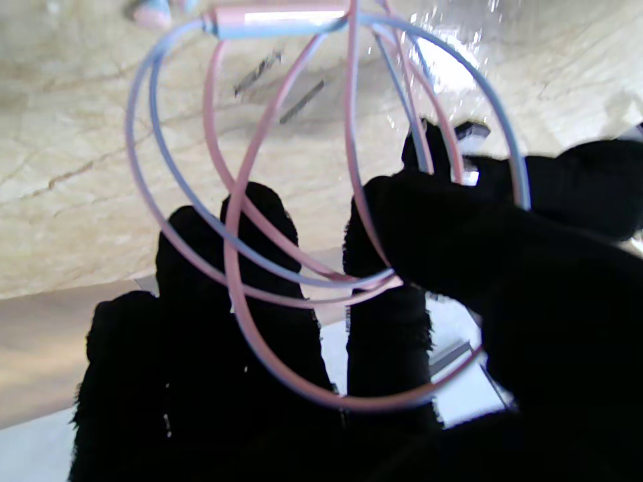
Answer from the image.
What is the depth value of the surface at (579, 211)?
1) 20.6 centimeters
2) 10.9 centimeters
1
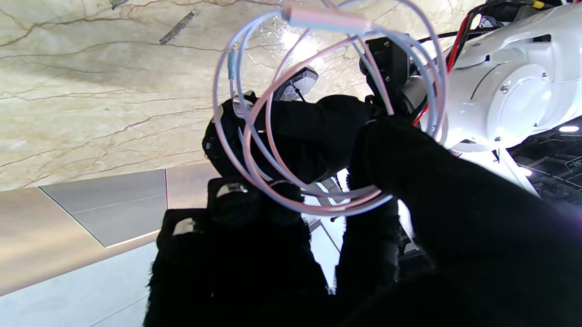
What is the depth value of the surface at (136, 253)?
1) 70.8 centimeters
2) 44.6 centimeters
2
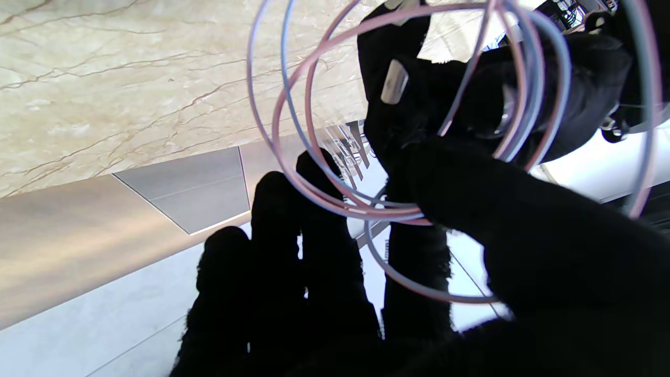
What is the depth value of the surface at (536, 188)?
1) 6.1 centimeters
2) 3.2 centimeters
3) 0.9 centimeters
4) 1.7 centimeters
1
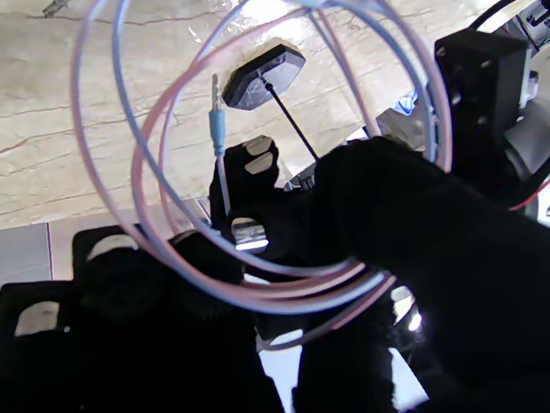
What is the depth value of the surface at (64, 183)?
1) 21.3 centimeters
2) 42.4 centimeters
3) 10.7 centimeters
2
